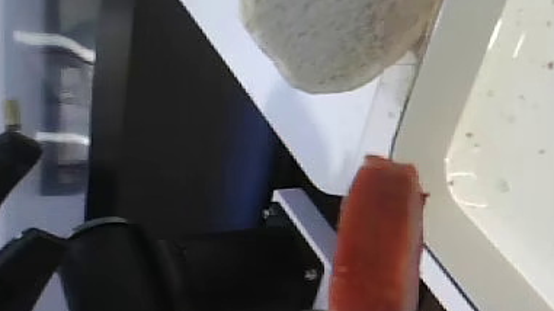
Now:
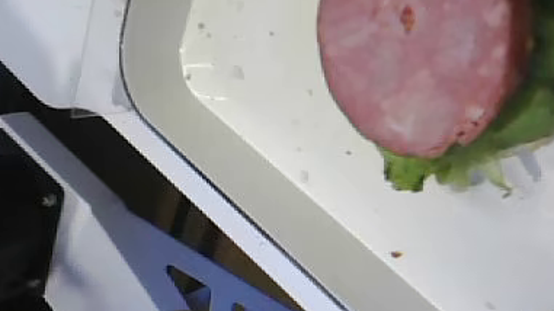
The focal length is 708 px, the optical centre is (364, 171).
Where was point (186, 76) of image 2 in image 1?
[450, 181]
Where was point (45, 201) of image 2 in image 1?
[307, 274]
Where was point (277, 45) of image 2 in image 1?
[546, 164]
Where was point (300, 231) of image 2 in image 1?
out of view
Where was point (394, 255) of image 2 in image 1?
out of view
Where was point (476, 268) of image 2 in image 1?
out of view
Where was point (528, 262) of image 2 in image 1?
out of view
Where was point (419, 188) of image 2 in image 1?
out of view
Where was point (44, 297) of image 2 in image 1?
out of view
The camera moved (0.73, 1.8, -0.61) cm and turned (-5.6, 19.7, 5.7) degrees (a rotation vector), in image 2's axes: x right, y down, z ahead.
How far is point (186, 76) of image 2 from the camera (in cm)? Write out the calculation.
Same point in image 1: (450, 181)
Lens distortion: small
Without the rotation = (450, 181) rotated by (5.6, -19.7, -5.7) degrees = (201, 114)
Disparity in y = 114 - 76 = 38 px
Pixels from centre = 114 - 171 = -57 px
Depth = (focal length × move down - pixels from centre × move ahead) / disparity = (708 × 1.8 - (-57) × (-0.61)) / 38 = (1274.4 - 34.77) / 38 = 1239.63 / 38 = 32.6 cm
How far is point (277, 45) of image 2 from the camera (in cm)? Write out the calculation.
Same point in image 1: (546, 164)
Lens distortion: small
Without the rotation = (546, 164) rotated by (5.6, -19.7, -5.7) degrees = (294, 89)
Disparity in y = 89 - 45 = 44 px
Pixels from centre = 89 - 171 = -82 px
Depth = (focal length × move down - pixels from centre × move ahead) / disparity = (708 × 1.8 - (-82) × (-0.61)) / 44 = (1274.4 - 50.02) / 44 = 1224.38 / 44 = 27.8 cm
